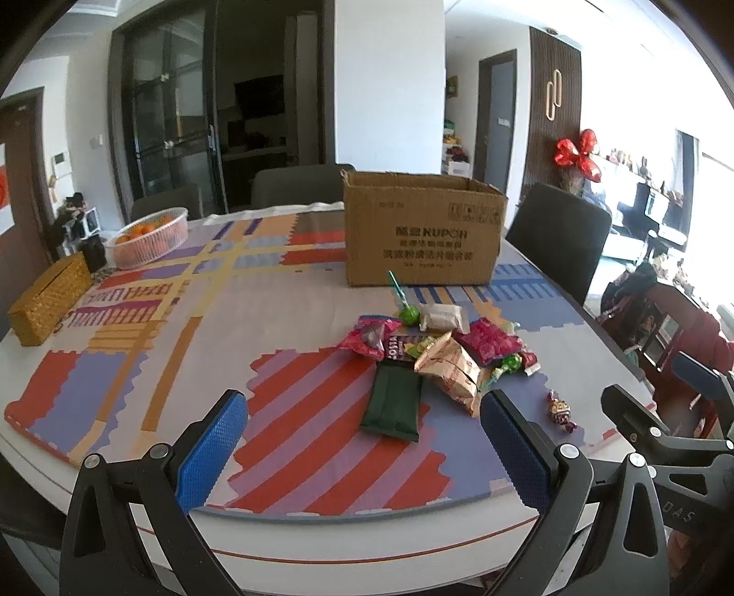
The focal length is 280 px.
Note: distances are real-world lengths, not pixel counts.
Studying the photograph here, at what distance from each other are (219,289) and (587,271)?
0.93 m

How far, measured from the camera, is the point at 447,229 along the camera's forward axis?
37.0 centimetres

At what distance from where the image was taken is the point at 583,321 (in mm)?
359

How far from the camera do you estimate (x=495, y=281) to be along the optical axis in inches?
17.73

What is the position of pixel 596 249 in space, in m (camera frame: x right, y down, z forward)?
(0.679, -0.182, 0.600)

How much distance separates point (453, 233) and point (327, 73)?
4.577 ft

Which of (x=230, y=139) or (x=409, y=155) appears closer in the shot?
(x=409, y=155)

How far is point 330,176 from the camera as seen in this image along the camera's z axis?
0.90 m

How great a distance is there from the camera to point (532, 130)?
187.4cm

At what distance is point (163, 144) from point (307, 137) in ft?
3.30

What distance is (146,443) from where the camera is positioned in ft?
0.66

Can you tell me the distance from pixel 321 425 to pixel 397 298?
22.3cm

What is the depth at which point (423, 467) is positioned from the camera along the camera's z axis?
0.20 meters

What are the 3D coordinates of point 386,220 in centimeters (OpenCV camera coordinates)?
(3.0, -12.2, 36.2)

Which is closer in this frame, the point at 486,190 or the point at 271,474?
the point at 271,474

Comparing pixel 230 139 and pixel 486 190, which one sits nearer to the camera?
pixel 486 190

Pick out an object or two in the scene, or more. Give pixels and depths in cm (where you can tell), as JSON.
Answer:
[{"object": "tan wrapped bar", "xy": [453, 370], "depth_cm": 25.0}, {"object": "dark green packet", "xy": [393, 404], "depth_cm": 25.1}, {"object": "woven tissue box", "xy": [49, 299]}, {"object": "open cardboard box", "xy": [423, 234], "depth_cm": 37.5}]

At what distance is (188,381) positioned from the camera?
0.27 m
